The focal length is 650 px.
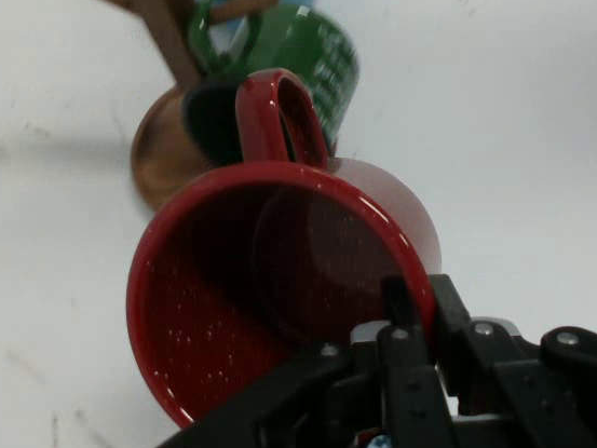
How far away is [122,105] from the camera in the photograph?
51.4 centimetres

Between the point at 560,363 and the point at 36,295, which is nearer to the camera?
the point at 560,363

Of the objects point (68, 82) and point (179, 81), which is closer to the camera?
point (179, 81)

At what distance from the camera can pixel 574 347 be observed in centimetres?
13.8

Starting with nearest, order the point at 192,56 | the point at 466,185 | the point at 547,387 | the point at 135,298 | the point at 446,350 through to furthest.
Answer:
the point at 547,387 < the point at 446,350 < the point at 135,298 < the point at 192,56 < the point at 466,185

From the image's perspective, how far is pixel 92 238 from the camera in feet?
1.510

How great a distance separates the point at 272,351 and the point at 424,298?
0.093 metres

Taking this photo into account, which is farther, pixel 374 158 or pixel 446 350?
pixel 374 158

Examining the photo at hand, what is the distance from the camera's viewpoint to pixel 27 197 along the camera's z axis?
1.590ft

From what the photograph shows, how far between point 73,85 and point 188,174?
0.500 ft

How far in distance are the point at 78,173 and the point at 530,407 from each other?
0.435 meters

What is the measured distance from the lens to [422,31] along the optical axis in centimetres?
51.1

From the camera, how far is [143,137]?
0.458m

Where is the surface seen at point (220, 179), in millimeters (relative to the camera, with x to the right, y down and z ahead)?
(-22, -12, 183)

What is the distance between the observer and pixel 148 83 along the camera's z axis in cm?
52.1

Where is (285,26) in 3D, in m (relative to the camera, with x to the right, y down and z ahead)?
(-0.006, -0.099, 0.329)

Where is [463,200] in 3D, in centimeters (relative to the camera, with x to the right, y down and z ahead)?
(11.0, -1.6, 43.4)

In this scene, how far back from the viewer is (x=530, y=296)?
1.295ft

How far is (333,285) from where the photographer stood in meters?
0.255

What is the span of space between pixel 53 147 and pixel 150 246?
1.139 feet

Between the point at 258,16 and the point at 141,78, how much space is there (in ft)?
0.731

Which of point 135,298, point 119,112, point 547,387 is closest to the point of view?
point 547,387
